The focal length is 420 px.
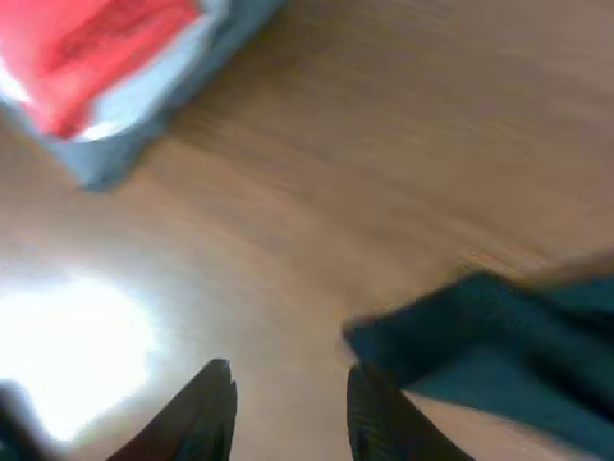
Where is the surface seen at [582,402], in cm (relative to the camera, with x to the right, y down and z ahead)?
(16.3, 10.2, 25.0)

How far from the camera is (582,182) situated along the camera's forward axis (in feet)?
0.923

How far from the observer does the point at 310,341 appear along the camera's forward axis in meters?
0.312

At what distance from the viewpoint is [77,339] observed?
38.0 centimetres

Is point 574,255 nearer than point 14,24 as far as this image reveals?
Yes

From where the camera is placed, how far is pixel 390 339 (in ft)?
0.964

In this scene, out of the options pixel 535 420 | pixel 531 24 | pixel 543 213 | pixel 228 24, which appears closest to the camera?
pixel 535 420

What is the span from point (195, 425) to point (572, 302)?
0.888ft

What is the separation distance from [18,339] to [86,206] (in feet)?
0.489

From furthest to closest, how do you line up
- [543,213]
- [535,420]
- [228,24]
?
1. [228,24]
2. [543,213]
3. [535,420]

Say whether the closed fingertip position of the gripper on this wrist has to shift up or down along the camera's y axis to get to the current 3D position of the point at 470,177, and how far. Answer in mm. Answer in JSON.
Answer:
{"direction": "up", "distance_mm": 73}

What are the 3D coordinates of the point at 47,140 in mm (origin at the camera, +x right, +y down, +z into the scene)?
(-299, -104, 463)

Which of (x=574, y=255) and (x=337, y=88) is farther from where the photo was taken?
(x=337, y=88)

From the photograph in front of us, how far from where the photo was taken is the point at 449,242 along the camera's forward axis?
29.8 centimetres

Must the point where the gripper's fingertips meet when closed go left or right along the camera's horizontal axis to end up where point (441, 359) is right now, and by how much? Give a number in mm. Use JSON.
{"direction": "right", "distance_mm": 94}

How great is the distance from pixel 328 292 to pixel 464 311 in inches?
3.80

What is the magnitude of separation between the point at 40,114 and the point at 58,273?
155mm

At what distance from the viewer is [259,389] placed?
1.033 ft

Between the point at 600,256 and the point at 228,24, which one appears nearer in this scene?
the point at 600,256

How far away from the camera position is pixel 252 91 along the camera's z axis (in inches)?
15.23

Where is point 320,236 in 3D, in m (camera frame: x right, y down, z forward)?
(0.010, 0.005, 0.330)

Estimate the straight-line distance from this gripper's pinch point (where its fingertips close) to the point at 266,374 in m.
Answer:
0.235

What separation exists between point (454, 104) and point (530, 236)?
0.114 m

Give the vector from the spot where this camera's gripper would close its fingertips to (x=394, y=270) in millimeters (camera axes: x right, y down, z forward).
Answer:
(68, -5, 211)

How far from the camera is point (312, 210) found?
1.108 feet

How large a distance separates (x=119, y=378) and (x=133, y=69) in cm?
26.5

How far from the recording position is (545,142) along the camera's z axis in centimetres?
29.5
